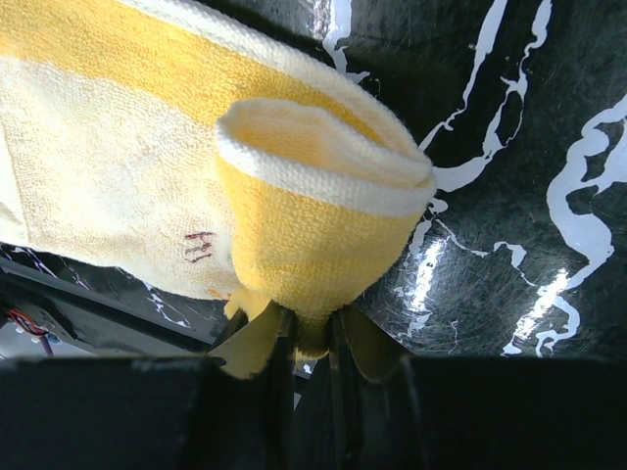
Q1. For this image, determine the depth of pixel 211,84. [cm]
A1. 11.4 centimeters.

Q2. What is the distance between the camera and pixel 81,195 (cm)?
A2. 16.9 centimeters.

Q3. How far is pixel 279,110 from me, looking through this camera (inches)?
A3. 4.2 inches.

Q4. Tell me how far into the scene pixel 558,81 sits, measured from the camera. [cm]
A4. 8.8 centimeters.

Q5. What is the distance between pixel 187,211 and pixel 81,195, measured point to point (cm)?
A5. 5.4 centimeters.

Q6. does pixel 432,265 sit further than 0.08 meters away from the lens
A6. Yes.

